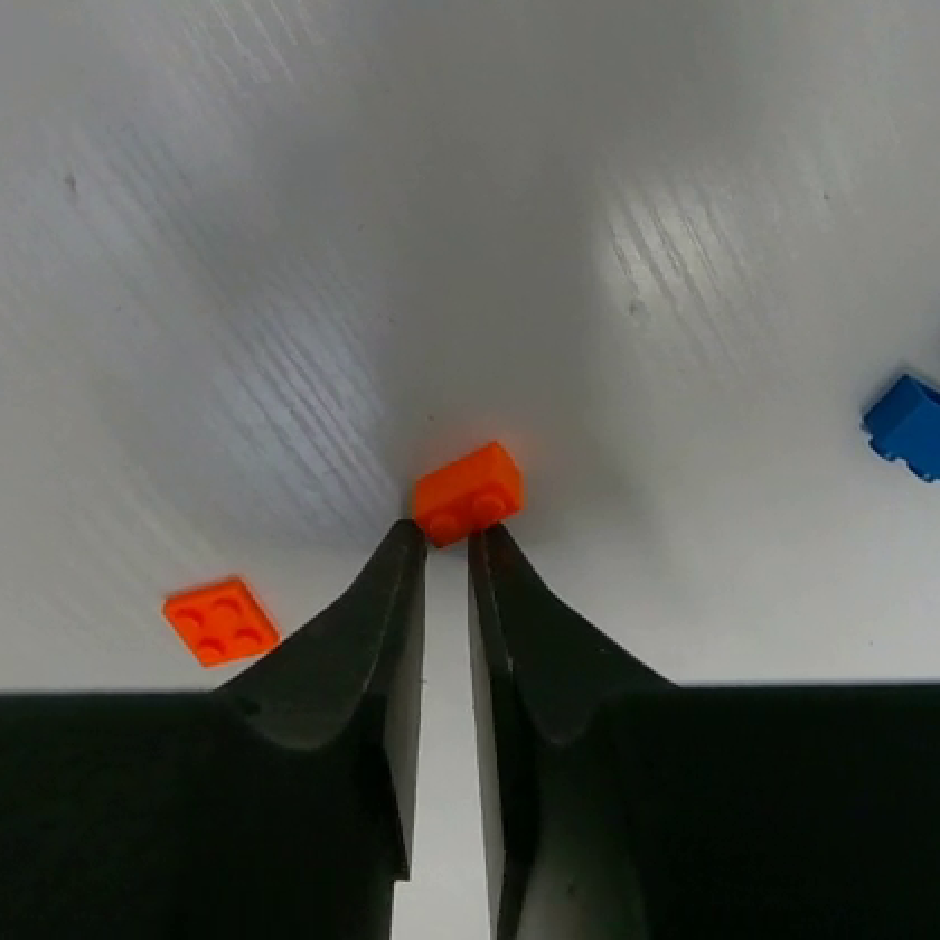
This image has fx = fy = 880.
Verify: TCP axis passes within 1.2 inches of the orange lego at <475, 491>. yes
